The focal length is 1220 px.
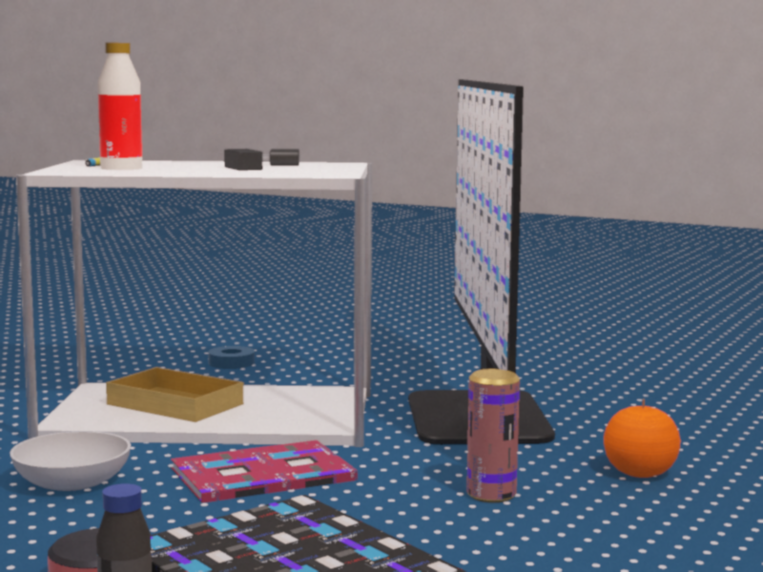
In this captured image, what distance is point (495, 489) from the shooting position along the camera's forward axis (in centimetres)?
127.7

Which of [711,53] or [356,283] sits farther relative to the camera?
[711,53]

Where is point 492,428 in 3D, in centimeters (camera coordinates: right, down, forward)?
(11.6, 14.8, 126.6)

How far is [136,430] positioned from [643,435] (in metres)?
0.60

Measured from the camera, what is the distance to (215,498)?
1283mm

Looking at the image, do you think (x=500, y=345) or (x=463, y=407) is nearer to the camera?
(x=500, y=345)

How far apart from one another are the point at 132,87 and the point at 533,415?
0.65 meters

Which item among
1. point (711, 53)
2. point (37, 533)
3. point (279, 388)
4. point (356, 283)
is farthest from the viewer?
point (711, 53)

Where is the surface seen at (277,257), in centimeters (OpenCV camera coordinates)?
(-24.8, -6.7, 289.0)

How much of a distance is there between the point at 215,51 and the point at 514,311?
320.1cm

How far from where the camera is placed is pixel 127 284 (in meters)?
2.53

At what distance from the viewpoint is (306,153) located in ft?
13.69

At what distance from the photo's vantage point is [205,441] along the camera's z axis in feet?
4.85

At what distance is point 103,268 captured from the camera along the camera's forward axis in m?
2.73

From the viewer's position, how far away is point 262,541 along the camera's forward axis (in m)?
1.03

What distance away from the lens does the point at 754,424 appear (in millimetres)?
1571

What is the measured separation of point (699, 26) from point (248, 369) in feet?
7.06
